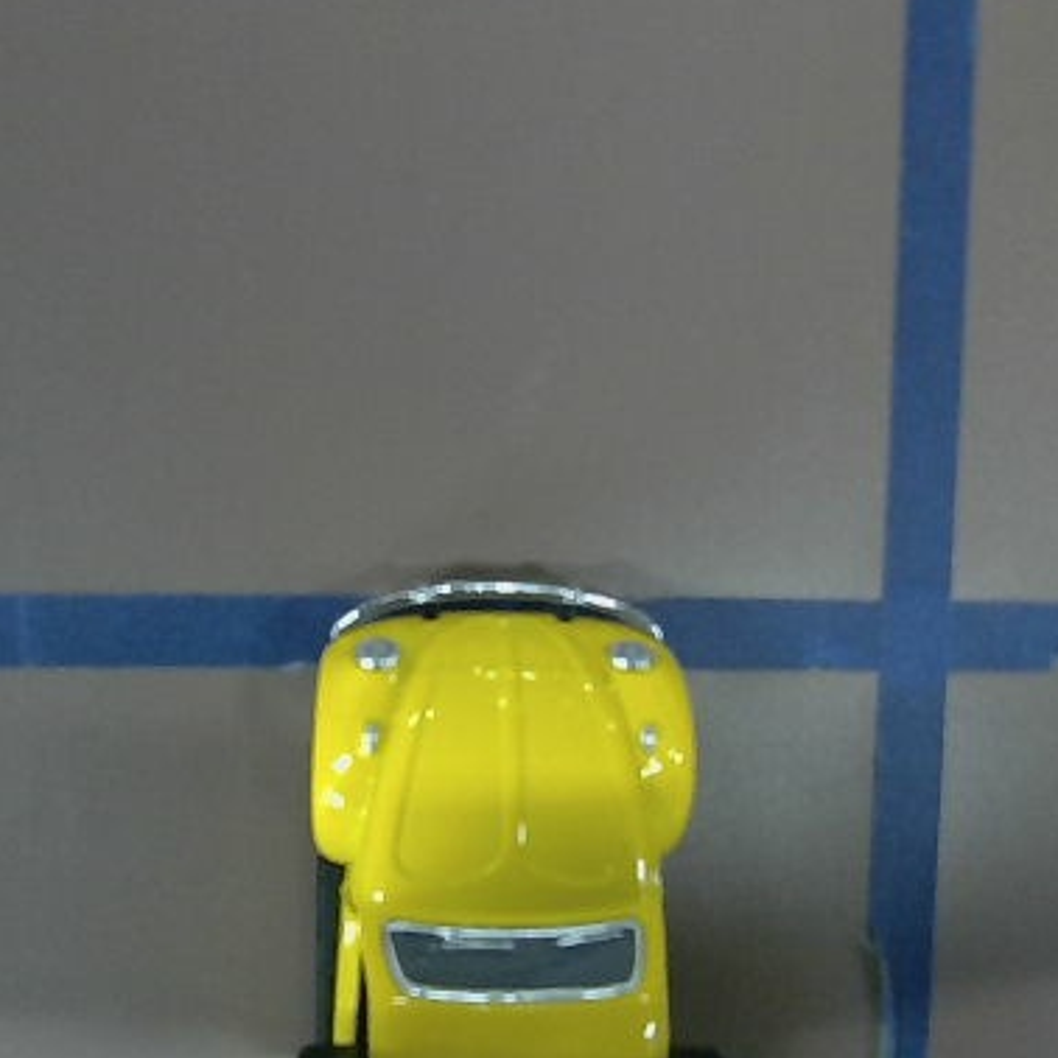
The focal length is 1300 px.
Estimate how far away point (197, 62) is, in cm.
16.3
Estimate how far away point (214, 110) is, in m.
0.164
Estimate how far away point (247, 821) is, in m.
0.174
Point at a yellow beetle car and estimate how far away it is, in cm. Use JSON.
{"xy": [502, 729], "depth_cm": 14.3}
